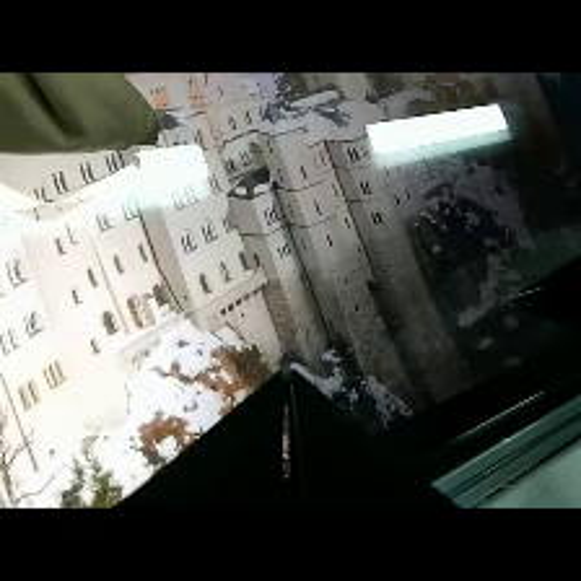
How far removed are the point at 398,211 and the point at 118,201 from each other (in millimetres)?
267

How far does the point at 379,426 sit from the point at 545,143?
413mm

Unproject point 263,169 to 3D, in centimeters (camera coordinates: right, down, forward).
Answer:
(-0.6, -11.2, 53.4)

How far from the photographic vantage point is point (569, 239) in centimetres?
70.1

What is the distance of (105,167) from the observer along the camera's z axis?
46.9cm

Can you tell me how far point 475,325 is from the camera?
0.607 m

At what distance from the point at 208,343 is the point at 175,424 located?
66 mm

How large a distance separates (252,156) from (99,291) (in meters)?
0.180

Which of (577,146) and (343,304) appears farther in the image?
(577,146)

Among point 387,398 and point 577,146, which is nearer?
point 387,398

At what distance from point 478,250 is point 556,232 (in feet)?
0.417

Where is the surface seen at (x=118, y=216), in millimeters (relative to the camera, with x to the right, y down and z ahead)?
(-114, -62, 465)

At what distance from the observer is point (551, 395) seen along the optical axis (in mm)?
634

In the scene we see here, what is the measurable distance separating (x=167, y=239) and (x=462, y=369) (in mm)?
303

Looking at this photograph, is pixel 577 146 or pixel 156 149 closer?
pixel 156 149

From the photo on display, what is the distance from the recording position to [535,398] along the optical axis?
0.623 metres

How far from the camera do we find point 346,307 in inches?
21.32

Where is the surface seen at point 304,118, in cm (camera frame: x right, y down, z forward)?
(3.1, -16.6, 56.9)

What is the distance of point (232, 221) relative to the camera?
0.508 metres

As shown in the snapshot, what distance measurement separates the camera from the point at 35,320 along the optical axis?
423 mm

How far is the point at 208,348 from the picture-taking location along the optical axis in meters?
0.476
